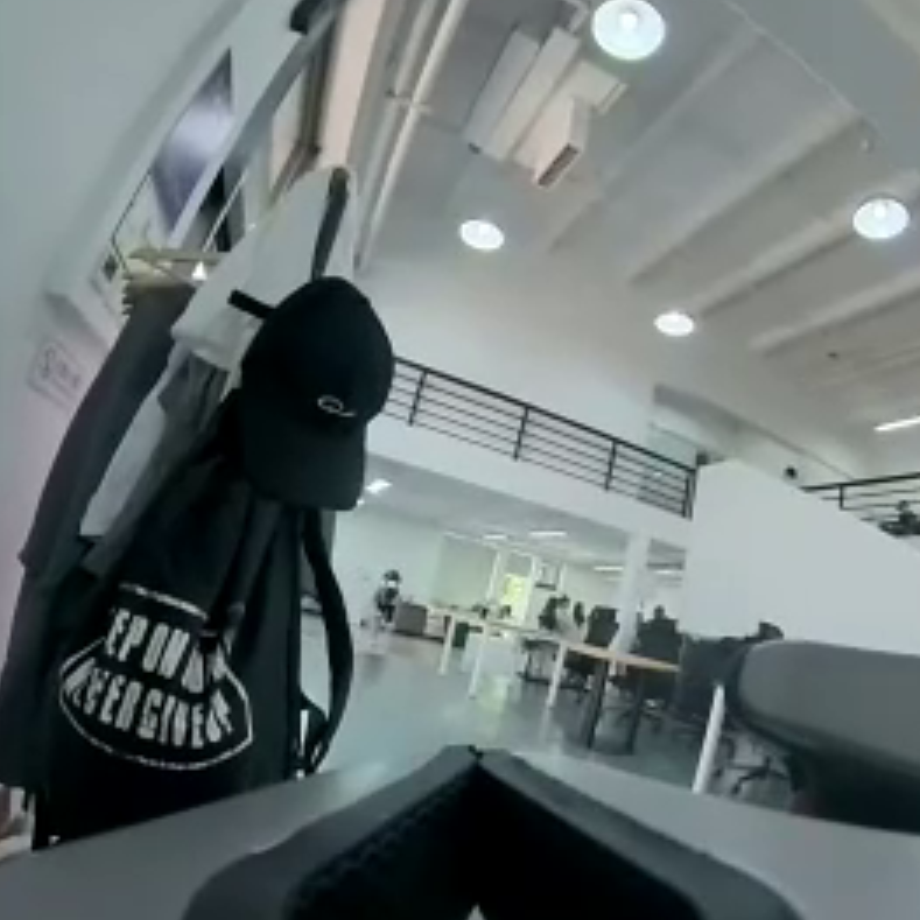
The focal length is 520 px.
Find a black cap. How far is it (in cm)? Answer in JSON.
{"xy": [316, 365], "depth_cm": 53.3}
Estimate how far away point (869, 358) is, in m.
6.804
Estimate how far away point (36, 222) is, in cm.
71.3
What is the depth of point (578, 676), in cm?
566.0
